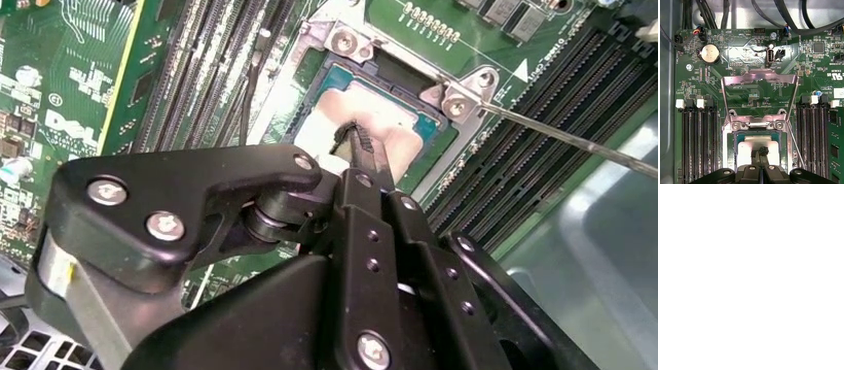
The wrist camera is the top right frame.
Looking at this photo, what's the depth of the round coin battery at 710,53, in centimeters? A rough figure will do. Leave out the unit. 17
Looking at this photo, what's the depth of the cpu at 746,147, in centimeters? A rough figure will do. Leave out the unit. 16
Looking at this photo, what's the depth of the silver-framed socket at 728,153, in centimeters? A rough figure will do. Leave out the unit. 16
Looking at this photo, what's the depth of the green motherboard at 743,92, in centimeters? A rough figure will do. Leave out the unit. 17
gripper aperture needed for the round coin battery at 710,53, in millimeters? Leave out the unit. 24
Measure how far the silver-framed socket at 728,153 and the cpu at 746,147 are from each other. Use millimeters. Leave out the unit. 22
